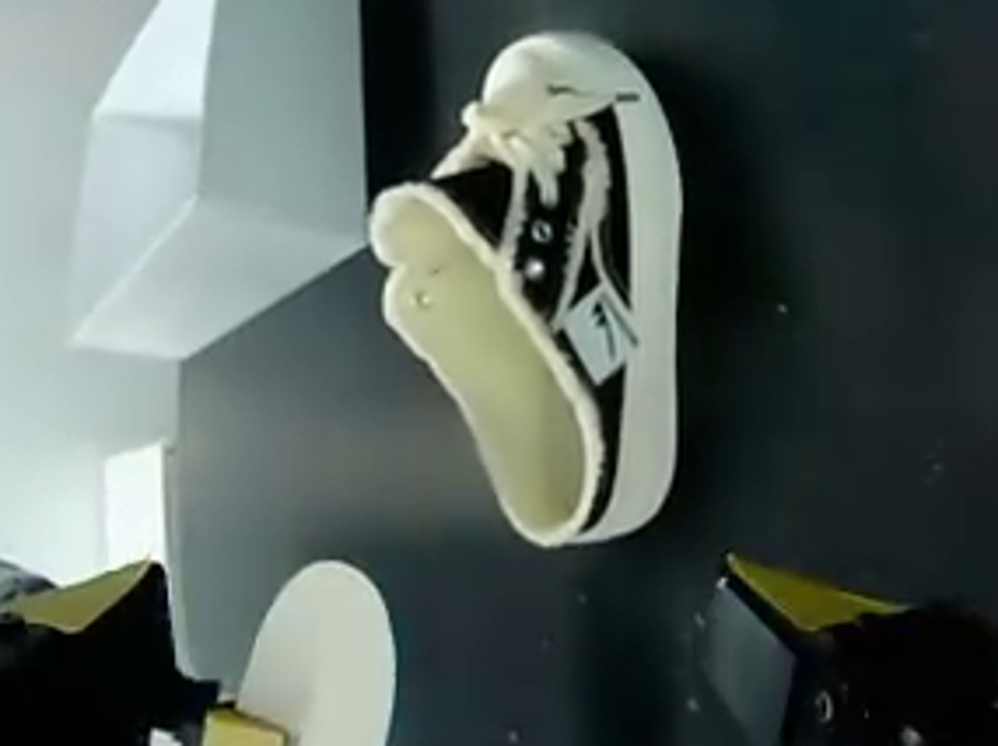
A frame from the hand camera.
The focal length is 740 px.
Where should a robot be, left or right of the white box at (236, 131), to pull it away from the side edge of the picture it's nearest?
Right

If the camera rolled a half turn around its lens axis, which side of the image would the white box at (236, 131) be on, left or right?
Right

